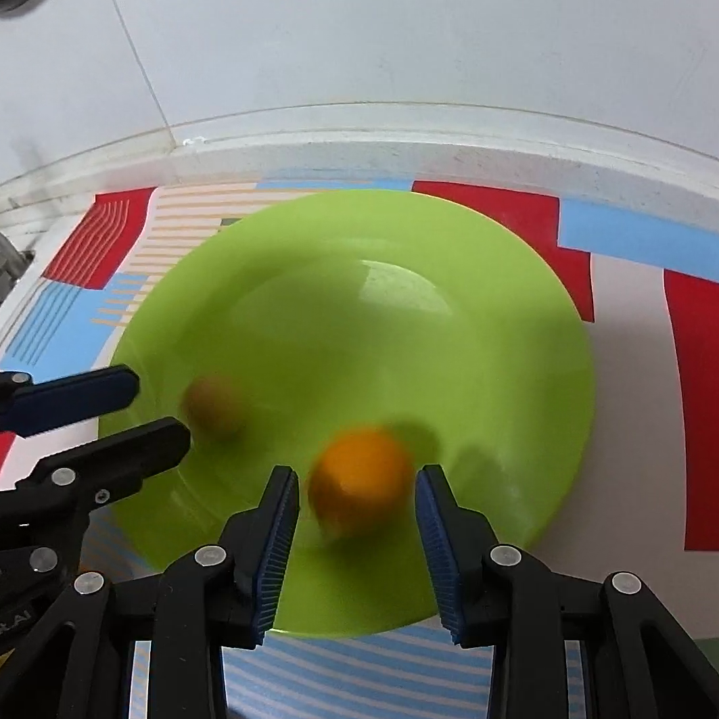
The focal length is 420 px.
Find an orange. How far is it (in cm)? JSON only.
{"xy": [362, 483], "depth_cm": 11.0}
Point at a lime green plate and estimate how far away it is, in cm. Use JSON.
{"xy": [364, 279], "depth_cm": 20.4}
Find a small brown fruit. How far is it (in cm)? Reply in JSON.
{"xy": [214, 406], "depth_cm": 16.1}
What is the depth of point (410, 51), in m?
0.175
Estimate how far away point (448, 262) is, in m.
0.194
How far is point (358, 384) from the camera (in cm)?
17.4
